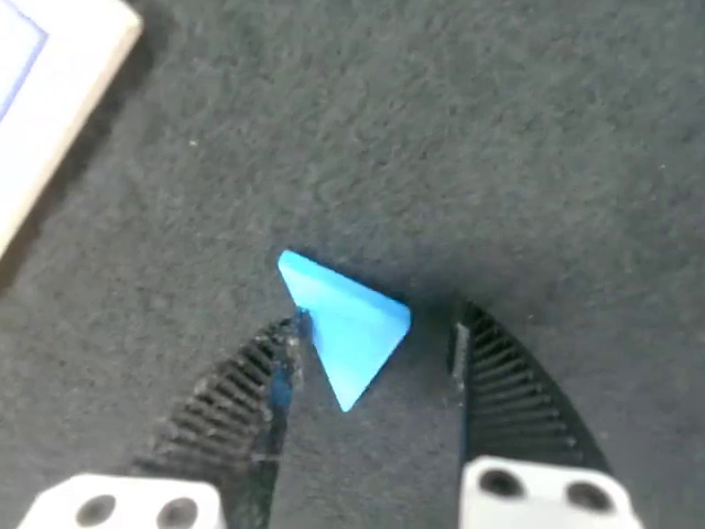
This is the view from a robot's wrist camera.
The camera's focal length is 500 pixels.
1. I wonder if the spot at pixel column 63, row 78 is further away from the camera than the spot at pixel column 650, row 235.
no
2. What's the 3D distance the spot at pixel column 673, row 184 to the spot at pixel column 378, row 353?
That's roughly 8.0 cm.
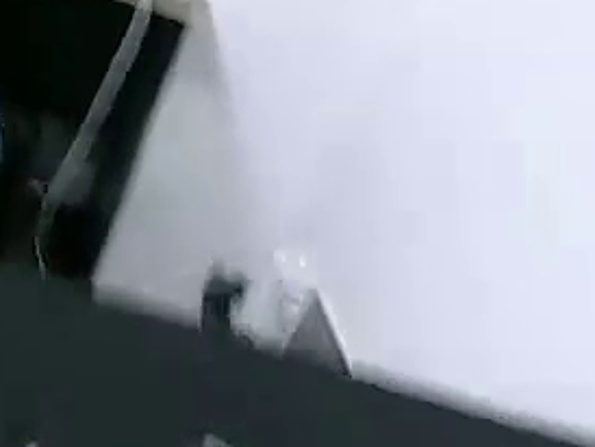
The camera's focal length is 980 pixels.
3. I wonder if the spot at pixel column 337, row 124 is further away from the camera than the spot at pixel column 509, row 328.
yes
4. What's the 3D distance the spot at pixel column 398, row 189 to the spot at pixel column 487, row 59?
That's roughly 16.8 cm.
